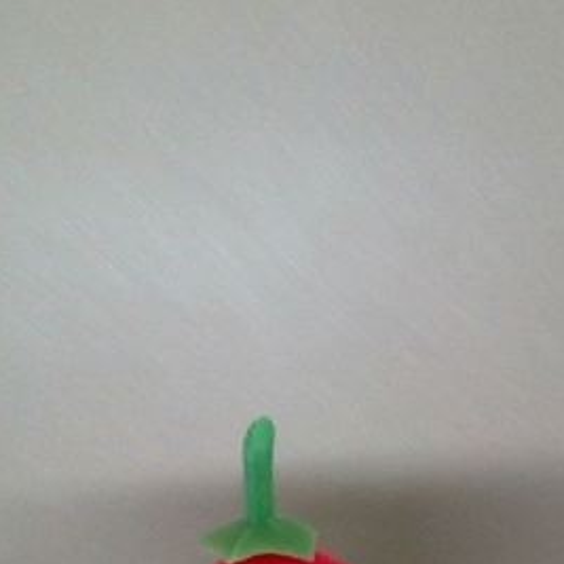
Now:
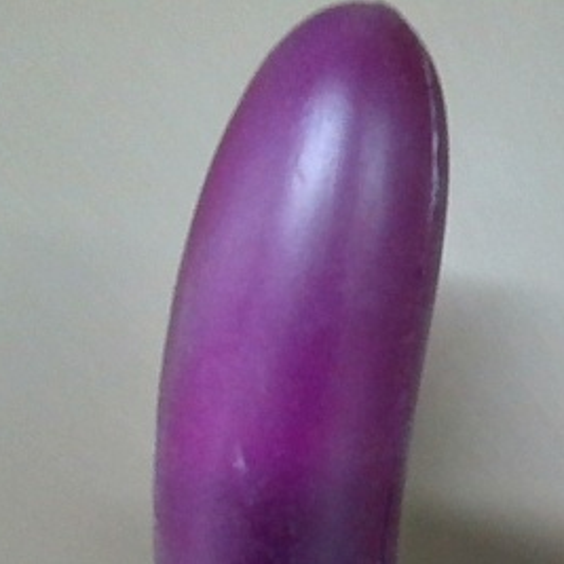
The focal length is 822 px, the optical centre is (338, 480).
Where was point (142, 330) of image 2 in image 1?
[19, 445]
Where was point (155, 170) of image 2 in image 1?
out of view
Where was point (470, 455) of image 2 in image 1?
[393, 487]
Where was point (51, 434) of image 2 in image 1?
out of view
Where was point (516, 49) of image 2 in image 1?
[337, 77]
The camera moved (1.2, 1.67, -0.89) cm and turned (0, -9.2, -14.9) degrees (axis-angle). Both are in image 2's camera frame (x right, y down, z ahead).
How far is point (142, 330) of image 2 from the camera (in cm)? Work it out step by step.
Same point in image 1: (19, 445)
Lens distortion: small
Without the rotation = (19, 445) rotated by (0, 9.2, 14.9) degrees = (180, 386)
Parallax in y = 386 − 330 = 56 px
Pixels from centre = 386 − 480 = -94 px
Depth = (focal length × move down − pixels from centre × move ahead) / parallax = (822 × 1.67 − (-94) × (-0.89)) / 56 = (1372.74 − 83.66) / 56 = 1289.08 / 56 = 23.0 cm
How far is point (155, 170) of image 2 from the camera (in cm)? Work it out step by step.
Same point in image 1: out of view, so can't triangulate
Depth by eye ≈ 22.5 cm
